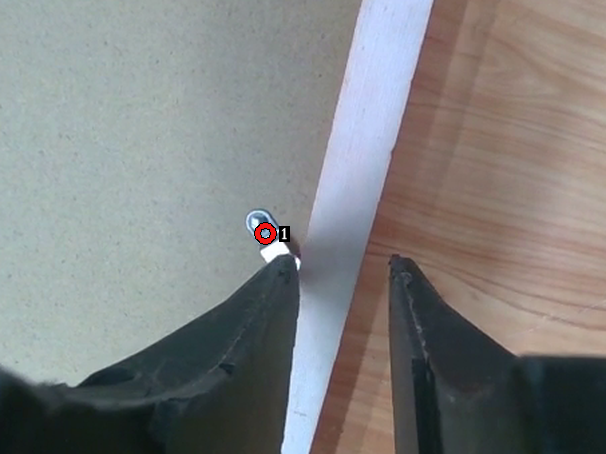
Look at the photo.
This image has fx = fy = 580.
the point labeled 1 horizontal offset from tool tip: left: 21 mm
